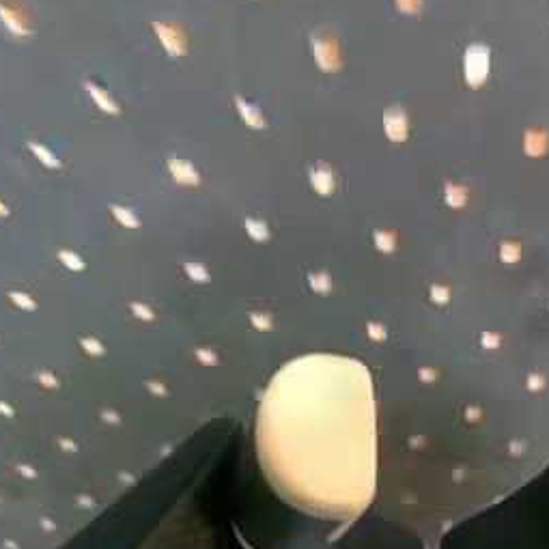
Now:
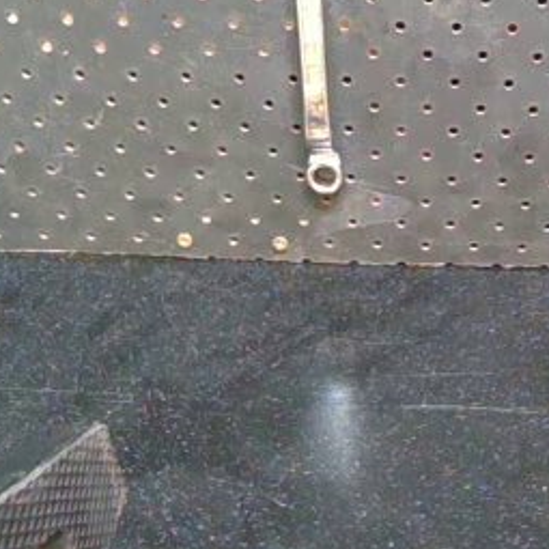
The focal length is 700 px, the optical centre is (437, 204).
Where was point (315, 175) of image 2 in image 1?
out of view
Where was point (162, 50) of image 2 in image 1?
out of view
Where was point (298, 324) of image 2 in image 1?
out of view
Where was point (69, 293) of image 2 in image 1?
out of view
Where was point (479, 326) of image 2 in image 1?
out of view
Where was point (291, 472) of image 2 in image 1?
out of view
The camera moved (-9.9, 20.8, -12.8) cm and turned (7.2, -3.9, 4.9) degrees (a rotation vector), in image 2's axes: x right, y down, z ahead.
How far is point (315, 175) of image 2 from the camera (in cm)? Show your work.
Match in image 1: out of view, so can't triangulate
Estimated depth ≈ 35.8 cm
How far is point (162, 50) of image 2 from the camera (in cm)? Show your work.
Match in image 1: out of view, so can't triangulate
Estimated depth ≈ 33.1 cm
